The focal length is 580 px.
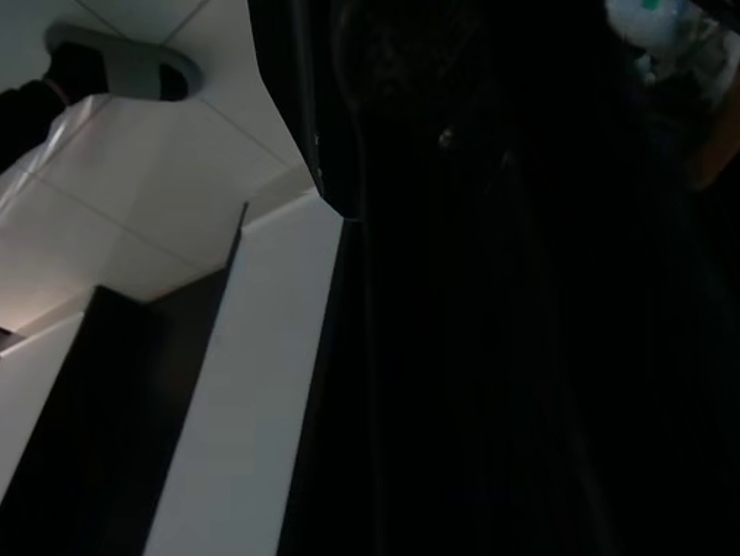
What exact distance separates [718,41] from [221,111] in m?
0.775

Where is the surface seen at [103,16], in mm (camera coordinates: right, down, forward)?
(-426, -417, 900)

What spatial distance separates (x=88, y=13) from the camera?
2.945ft

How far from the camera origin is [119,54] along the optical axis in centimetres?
91.3

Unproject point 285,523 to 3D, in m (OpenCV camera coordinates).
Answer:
(-0.107, 0.312, 0.734)

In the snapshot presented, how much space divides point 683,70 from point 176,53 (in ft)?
2.490

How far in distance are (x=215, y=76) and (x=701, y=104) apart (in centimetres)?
74.6

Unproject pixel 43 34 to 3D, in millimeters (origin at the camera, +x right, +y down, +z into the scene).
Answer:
(-548, -409, 942)

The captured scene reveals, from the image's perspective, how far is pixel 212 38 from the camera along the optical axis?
912 mm

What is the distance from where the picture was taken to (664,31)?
0.640m

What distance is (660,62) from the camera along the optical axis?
780 millimetres

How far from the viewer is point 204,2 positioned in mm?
859

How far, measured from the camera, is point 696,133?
824 millimetres

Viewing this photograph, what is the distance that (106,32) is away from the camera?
3.036 feet

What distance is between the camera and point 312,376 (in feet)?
2.747

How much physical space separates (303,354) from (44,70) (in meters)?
0.701

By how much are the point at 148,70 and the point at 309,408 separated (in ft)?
1.963

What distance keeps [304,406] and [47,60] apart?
0.758m
